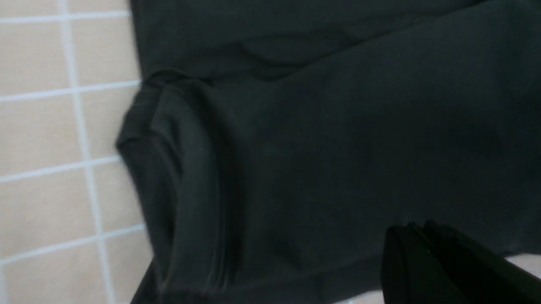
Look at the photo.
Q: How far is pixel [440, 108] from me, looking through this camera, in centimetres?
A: 27.2 cm
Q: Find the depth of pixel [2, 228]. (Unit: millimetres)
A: 190 mm
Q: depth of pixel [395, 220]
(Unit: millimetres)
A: 258 mm
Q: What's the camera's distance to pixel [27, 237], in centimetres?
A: 19.3 cm
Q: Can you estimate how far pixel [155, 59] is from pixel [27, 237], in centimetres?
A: 11.2 cm
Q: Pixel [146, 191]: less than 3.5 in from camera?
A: no
